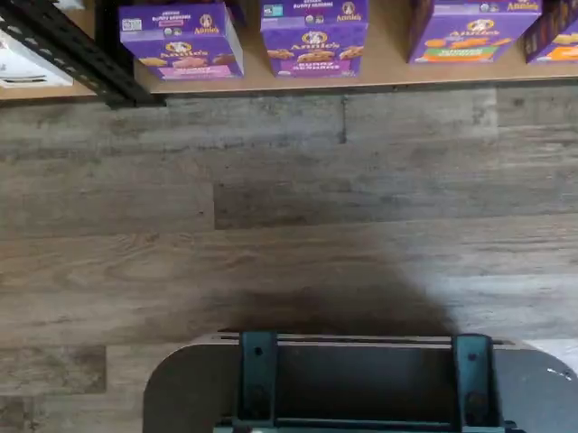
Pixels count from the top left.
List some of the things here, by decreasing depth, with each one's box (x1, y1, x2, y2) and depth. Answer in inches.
- white box: [0, 31, 73, 88], 32.2 in
- purple snack box: [525, 0, 578, 63], 31.1 in
- purple snack box: [409, 0, 542, 63], 29.6 in
- purple snack box: [261, 0, 368, 78], 28.8 in
- purple snack box: [119, 3, 243, 80], 28.4 in

